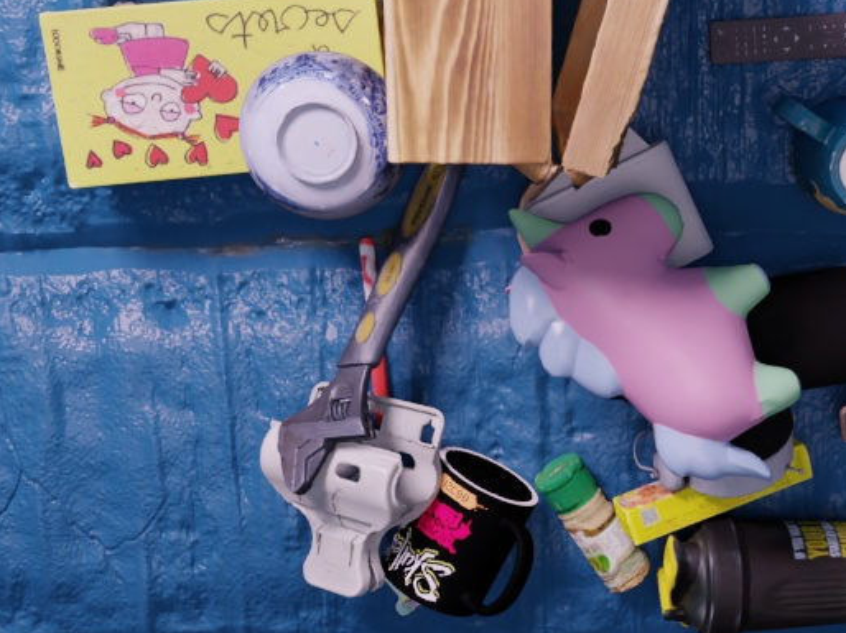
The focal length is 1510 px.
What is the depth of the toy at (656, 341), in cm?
101.0
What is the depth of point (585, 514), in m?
1.13
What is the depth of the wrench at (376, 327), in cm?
107.0
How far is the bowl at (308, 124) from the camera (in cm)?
99.4
